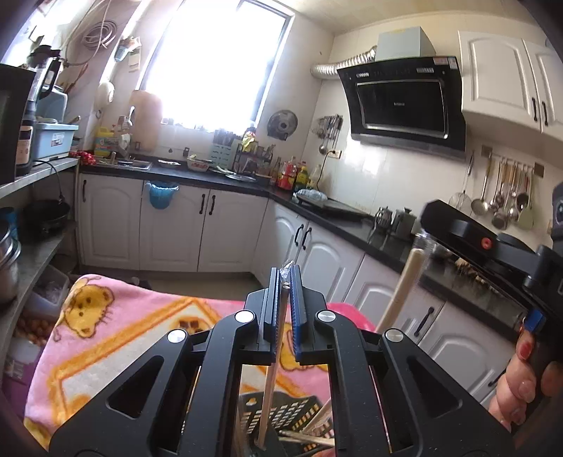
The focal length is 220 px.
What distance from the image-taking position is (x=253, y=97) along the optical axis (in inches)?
69.24

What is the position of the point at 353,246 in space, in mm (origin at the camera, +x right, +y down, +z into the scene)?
(307, 97, 887)

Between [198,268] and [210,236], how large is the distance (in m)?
0.258

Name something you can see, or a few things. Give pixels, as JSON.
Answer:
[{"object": "black countertop", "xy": [352, 229]}, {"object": "pale wooden handle", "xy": [400, 281]}, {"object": "thin wooden chopstick", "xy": [270, 379]}, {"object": "pink cartoon blanket", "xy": [106, 334]}, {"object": "black slotted basket", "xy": [292, 411]}]

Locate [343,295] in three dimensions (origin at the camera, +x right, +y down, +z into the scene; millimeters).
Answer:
(276, 318, 900)

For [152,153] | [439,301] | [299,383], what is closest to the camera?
[299,383]

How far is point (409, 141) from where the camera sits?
3.660 feet

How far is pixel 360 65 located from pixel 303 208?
1036mm

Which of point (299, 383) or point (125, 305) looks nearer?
point (299, 383)

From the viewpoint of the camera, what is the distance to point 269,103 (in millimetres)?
1770

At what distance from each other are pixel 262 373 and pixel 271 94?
6.712ft

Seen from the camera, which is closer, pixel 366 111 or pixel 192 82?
pixel 366 111

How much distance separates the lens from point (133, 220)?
1057 mm

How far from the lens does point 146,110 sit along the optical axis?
125.9 cm

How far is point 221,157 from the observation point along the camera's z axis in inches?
67.93

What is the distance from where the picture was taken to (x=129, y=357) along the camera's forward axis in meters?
0.259

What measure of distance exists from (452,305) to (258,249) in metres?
1.277

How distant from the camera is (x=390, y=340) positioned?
0.060 metres
